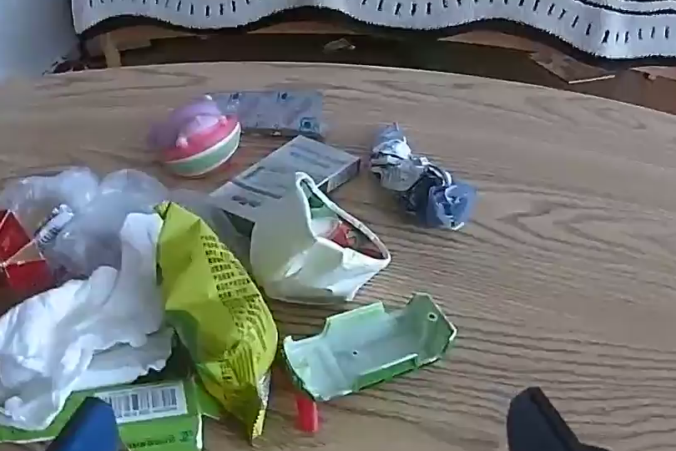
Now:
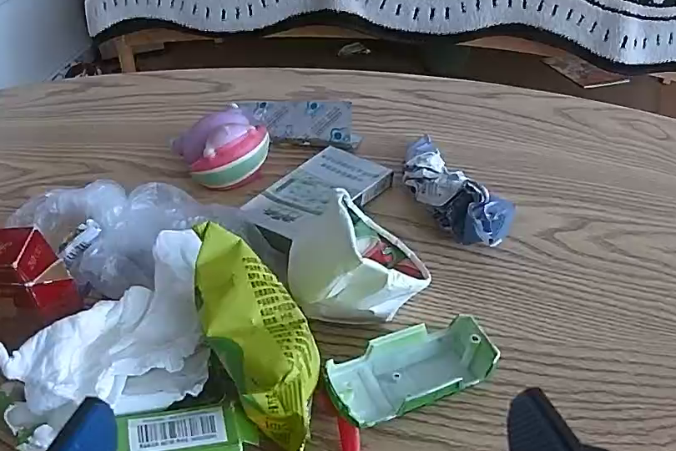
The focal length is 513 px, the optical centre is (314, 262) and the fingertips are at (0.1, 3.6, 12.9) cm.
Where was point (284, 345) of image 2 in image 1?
[236, 317]
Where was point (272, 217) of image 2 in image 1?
[239, 202]
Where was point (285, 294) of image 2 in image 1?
[240, 270]
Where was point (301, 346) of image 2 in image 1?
[254, 318]
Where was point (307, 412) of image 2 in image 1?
[263, 385]
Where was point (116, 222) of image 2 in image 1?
[87, 207]
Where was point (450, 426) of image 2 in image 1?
[407, 402]
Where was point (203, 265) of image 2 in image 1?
[164, 243]
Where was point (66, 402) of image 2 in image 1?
[36, 375]
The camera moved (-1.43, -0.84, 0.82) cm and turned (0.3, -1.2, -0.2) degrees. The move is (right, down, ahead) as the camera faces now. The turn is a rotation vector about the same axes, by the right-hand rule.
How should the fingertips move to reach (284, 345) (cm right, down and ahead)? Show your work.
Same point in image 1: (236, 317)
Lens distortion: small
With the camera's turn undone = (236, 317) rotated by (-0.3, 1.2, 0.2) degrees = (247, 319)
Disparity in x = 247 − 284 = -37 px
Pixels from centre = 247 − 314 = -67 px
Depth = (focal length × move right − pixels from centre × move ahead) ÷ disparity = (513 × (-1.43) − (-67) × 0.82) ÷ (-37) = (-733.59 − (-54.94)) ÷ (-37) = -678.65 ÷ (-37) = 18.3 cm
Right of the camera = (x − centre x) × depth ÷ focal length = (284 − 314) × 18.3 ÷ 513 = -1.1 cm
Down from the camera = (y − centre y) × depth ÷ focal length = (345 − 262) × 18.3 ÷ 513 = 3.0 cm
Offset = (right, down, depth) − fingertips = (-1.1, 3.0, 18.3) − (0.1, 3.6, 12.9) = (-1.2, -0.6, 5.4) cm
Would closing now pinch that exact spot? no
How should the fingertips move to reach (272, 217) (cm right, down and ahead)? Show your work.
Same point in image 1: (239, 202)
Lens distortion: small
With the camera's turn undone = (239, 202) rotated by (-0.3, 1.2, 0.2) degrees = (250, 205)
Disparity in x = 250 − 272 = -22 px
Pixels from centre = 250 − 314 = -64 px
Depth = (focal length × move right − pixels from centre × move ahead) ÷ disparity = (513 × (-1.43) − (-64) × 0.82) ÷ (-22) = (-733.59 − (-52.48)) ÷ (-22) = -681.11 ÷ (-22) = 31.0 cm
Right of the camera = (x − centre x) × depth ÷ focal length = (272 − 314) × 31.0 ÷ 513 = -2.5 cm
Down from the camera = (y − centre y) × depth ÷ focal length = (217 − 262) × 31.0 ÷ 513 = -2.7 cm
Offset = (right, down, depth) − fingertips = (-2.5, -2.7, 31.0) − (0.1, 3.6, 12.9) = (-2.6, -6.3, 18.1) cm
Would closing now pinch that exact spot? no
